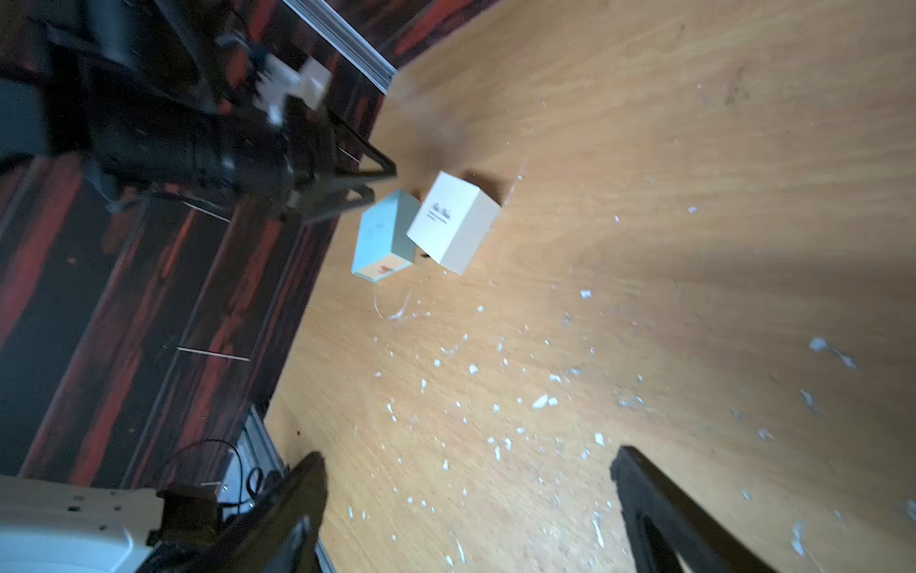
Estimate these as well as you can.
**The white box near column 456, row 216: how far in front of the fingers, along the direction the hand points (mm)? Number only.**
248

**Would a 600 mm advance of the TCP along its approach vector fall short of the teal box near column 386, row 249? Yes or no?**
no

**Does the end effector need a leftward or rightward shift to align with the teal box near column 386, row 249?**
left

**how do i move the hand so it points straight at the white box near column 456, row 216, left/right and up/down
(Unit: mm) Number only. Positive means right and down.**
[-7, -3]

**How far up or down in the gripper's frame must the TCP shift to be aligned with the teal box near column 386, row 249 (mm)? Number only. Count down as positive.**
53

